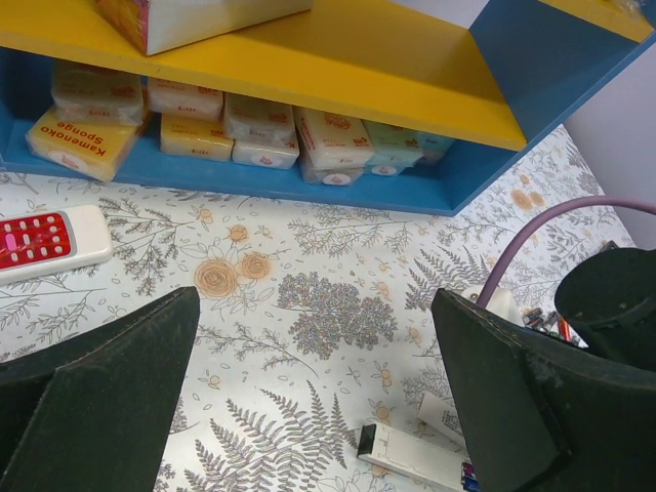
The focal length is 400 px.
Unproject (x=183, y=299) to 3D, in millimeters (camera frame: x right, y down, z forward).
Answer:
(-46, 17, 136)

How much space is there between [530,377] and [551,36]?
1.482ft

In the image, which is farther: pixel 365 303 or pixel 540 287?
pixel 540 287

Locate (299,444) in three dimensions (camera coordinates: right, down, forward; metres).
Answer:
(-0.017, 0.160, 0.330)

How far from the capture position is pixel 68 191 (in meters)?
0.361

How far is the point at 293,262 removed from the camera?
1.359 feet

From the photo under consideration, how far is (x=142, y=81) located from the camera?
1.232 ft

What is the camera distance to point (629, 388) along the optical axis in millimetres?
56

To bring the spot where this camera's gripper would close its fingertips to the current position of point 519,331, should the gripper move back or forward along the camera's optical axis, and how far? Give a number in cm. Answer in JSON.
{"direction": "back", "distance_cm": 4.9}

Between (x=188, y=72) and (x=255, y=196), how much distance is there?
0.164m

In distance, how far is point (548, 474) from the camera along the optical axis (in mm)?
77

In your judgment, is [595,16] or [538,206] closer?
[595,16]

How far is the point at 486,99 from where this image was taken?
440mm

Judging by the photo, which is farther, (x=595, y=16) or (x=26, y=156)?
(x=26, y=156)

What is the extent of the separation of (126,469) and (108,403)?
0.021 meters

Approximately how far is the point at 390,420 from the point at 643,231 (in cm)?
65.8

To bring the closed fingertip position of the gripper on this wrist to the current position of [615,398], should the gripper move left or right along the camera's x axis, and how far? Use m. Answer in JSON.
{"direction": "right", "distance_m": 0.045}

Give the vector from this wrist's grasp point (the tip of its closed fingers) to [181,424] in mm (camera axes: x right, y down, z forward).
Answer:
(-104, 116, 156)

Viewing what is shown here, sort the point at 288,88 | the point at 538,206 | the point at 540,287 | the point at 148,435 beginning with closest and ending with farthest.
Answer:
the point at 148,435 → the point at 288,88 → the point at 540,287 → the point at 538,206

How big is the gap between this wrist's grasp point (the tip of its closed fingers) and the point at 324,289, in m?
0.264

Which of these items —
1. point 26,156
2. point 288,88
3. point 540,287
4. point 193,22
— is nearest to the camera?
point 193,22

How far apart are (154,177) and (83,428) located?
34.8 cm

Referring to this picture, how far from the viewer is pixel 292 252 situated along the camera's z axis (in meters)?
0.419

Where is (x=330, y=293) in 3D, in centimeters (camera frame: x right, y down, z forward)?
(1.1, 4.5, 41.2)

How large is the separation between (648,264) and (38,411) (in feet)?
0.859

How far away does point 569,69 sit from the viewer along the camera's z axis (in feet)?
1.272

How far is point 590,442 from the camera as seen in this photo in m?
0.064
